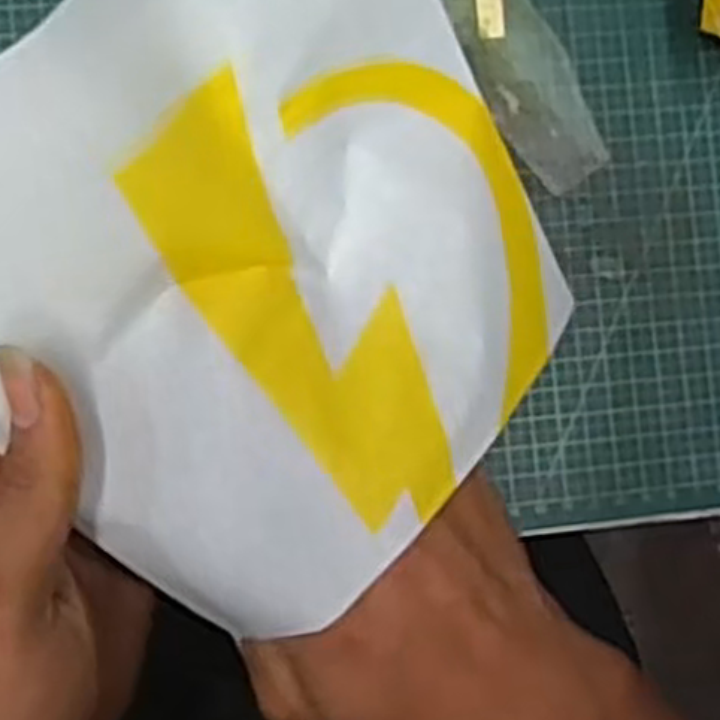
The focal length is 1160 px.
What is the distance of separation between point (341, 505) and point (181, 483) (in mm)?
43

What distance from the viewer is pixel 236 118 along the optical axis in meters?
0.295

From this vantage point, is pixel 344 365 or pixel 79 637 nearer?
pixel 79 637

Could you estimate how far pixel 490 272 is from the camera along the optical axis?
0.339m

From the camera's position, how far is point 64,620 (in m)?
0.279

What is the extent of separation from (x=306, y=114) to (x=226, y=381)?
2.94 inches

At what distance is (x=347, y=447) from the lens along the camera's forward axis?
313mm

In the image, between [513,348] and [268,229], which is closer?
[268,229]

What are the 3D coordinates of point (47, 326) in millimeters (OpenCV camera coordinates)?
(-76, -8, 284)

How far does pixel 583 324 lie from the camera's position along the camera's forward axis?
16.60 inches

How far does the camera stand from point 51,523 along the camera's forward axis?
0.903ft

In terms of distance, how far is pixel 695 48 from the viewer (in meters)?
0.427

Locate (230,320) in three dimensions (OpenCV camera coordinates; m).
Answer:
(-0.033, -0.010, 0.300)

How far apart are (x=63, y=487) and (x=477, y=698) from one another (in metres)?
0.134

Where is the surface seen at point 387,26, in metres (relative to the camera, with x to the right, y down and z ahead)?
(0.008, -0.092, 0.316)

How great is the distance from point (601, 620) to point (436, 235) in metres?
0.380

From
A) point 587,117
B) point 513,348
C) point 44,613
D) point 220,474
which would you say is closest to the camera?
point 44,613

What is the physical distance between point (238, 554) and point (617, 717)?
5.00 inches

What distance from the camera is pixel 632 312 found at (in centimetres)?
42.5

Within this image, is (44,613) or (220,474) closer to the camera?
(44,613)

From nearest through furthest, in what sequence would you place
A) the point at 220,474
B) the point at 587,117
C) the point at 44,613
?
the point at 44,613 < the point at 220,474 < the point at 587,117

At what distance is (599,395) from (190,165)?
0.648 feet

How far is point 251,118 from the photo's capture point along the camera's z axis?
29.8 centimetres
